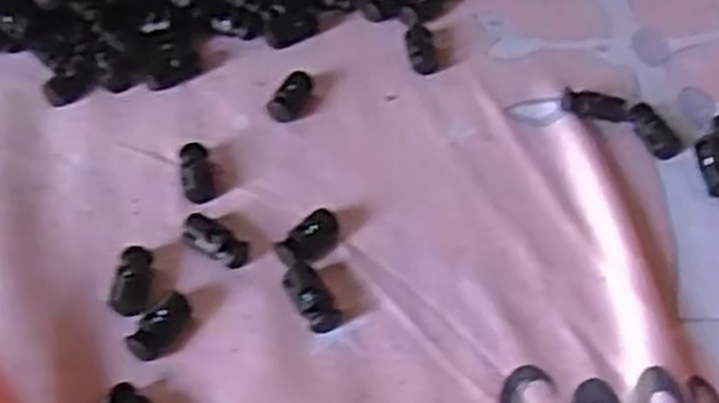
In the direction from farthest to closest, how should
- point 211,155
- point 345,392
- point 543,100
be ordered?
point 543,100 → point 211,155 → point 345,392

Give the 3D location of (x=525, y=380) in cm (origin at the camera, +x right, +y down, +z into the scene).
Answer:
(5.7, 6.3, 31.8)

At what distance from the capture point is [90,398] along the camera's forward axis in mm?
291

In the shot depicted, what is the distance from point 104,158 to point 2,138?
0.154 ft

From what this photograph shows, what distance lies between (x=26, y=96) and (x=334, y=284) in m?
0.174

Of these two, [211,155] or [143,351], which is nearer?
[143,351]

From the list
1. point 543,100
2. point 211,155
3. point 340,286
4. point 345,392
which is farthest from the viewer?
point 543,100

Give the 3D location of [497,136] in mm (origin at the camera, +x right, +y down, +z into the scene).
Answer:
(59, -27, 405)

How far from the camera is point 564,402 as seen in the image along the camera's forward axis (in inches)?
12.36

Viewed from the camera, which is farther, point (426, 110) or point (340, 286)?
point (426, 110)

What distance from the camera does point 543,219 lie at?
0.373 meters

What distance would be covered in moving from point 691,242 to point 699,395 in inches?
2.93

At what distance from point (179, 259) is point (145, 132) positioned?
0.079 metres

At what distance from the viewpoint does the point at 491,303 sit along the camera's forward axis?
342 millimetres

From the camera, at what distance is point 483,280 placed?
349 millimetres

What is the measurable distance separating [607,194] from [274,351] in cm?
15.5

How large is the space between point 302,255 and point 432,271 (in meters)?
0.050

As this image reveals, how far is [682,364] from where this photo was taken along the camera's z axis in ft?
1.063

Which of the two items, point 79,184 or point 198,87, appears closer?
point 79,184

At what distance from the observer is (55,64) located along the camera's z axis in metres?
0.412

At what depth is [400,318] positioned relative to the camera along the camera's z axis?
1.095ft

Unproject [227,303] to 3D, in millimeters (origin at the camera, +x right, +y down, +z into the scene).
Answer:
(-49, 38, 330)

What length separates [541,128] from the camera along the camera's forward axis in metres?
0.408
